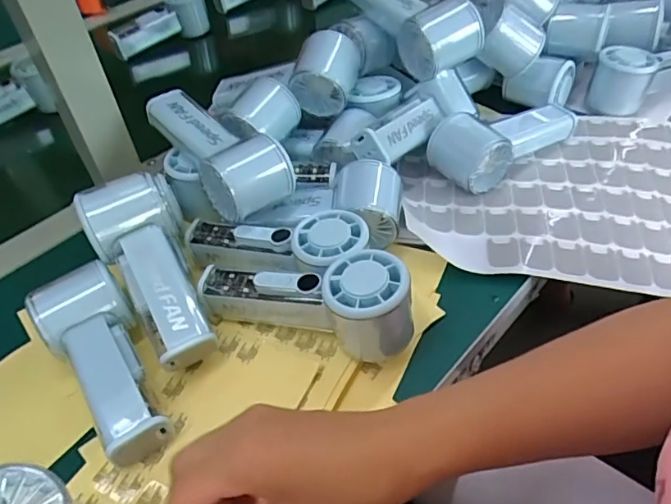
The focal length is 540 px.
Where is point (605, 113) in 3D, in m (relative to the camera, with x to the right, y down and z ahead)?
(0.286, -0.146, 0.568)

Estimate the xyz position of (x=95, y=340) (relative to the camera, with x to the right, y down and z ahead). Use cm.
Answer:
(-16.5, 6.1, 36.9)

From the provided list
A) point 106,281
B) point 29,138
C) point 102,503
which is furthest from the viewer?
point 29,138

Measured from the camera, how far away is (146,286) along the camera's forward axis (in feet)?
1.220

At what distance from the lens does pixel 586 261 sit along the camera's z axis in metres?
0.438

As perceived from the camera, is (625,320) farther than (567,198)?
No

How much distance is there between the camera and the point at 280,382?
14.49 inches

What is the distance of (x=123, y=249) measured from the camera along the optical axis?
1.265 ft

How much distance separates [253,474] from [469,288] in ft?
0.794

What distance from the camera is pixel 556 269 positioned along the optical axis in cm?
43.0

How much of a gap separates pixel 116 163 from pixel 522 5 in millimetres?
438

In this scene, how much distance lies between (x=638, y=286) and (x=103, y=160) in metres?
0.470

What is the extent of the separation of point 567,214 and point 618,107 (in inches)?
7.17

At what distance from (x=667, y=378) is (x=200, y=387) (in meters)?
0.281

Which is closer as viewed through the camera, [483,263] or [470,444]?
[470,444]

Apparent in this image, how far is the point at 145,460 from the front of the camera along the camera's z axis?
1.103ft

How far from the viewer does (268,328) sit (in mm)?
397

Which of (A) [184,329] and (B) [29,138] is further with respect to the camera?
(B) [29,138]

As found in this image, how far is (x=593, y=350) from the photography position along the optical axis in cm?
30.4

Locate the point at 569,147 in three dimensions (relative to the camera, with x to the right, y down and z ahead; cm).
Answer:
(23.3, -10.4, 53.5)

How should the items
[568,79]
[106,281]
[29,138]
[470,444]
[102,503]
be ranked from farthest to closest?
1. [29,138]
2. [568,79]
3. [106,281]
4. [102,503]
5. [470,444]

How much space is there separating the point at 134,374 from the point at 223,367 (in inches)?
2.31

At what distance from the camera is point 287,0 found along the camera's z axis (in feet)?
3.118
